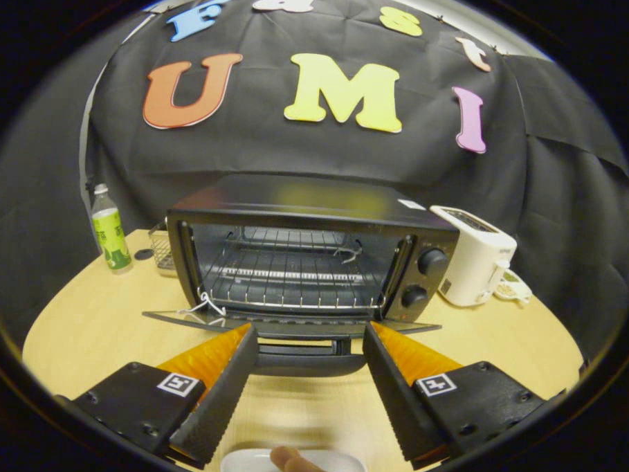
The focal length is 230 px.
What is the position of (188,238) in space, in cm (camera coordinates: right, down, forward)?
(-13.5, 0.2, 21.8)

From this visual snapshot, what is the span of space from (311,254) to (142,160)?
576 mm

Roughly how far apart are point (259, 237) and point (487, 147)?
873 mm

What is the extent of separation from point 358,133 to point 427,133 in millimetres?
233

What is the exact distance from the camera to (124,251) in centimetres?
34.5

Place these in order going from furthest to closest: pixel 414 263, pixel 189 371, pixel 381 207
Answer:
pixel 381 207 → pixel 414 263 → pixel 189 371

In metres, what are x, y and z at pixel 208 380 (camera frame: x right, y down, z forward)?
(-0.048, 0.074, 0.073)

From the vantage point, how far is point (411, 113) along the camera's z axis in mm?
548

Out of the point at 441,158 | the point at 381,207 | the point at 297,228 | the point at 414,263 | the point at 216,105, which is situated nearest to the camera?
the point at 297,228

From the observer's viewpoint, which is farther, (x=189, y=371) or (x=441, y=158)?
(x=441, y=158)

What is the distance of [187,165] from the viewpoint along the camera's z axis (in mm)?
513

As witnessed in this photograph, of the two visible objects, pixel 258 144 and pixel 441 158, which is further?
pixel 441 158

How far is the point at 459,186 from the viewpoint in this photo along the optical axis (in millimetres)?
645

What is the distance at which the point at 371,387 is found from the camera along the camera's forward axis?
0.686 ft

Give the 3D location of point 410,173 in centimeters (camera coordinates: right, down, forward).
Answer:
(28.1, -21.3, 60.0)

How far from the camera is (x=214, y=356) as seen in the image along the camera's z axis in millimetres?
97

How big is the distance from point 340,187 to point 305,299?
0.199 meters

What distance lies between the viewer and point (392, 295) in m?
0.269

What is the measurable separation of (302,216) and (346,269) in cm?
20.5

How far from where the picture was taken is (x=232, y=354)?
0.340ft

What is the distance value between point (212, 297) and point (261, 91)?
0.585 metres

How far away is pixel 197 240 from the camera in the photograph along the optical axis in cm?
24.0

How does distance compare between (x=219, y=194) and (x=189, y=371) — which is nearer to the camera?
(x=189, y=371)
